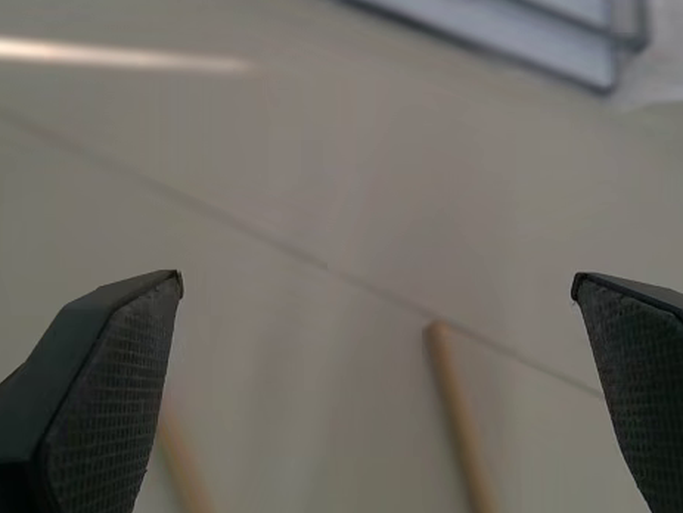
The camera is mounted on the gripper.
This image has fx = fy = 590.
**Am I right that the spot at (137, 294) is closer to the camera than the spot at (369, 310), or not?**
yes

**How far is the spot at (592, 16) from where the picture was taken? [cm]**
47.3

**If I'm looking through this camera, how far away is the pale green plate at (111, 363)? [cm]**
not in this picture

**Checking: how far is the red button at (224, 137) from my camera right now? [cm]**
no red button visible

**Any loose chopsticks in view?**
yes

